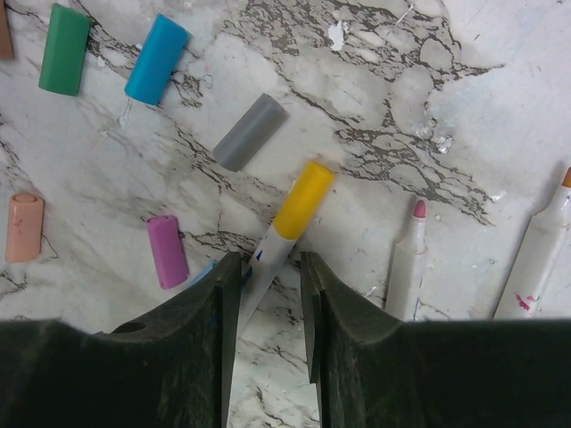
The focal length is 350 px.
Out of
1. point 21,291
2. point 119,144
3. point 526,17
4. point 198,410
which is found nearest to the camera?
point 198,410

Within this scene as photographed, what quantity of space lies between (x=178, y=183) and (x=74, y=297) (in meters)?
0.085

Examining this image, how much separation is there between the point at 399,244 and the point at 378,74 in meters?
0.066

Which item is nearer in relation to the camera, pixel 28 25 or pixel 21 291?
pixel 28 25

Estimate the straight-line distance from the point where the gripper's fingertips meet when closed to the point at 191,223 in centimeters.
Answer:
3.8

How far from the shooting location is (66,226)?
0.529 ft

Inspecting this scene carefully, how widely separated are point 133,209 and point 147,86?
0.179 feet

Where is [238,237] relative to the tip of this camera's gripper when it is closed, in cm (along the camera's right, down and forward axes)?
(-1.4, -0.9, 0.4)

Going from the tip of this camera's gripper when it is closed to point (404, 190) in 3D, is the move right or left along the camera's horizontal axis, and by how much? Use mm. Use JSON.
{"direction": "right", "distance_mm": 53}

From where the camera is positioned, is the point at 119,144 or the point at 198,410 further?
the point at 119,144

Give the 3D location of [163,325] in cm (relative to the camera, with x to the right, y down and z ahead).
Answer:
(-2.6, 2.3, 7.4)

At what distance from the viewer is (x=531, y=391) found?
3.1 centimetres

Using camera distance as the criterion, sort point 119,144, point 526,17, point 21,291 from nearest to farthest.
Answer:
point 526,17, point 119,144, point 21,291

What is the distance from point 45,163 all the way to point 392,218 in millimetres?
151

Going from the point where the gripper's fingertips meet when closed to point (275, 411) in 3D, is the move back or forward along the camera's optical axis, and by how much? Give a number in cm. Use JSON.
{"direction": "forward", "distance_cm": 3.2}

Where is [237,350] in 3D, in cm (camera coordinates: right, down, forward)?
(-2.4, 6.6, 17.2)

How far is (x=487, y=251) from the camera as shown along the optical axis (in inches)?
5.57

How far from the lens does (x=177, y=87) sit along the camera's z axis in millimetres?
136

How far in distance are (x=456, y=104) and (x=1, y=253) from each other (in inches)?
8.46

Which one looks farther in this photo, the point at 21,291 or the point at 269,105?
the point at 21,291

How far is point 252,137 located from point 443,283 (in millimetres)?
100

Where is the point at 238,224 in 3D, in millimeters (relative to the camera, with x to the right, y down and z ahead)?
(-21, 4, 151)

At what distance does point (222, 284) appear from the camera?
0.104 m

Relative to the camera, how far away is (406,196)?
13.8 cm

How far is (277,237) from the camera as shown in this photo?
14.1cm

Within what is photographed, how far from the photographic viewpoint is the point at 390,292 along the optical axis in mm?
148

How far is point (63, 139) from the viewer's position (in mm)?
148
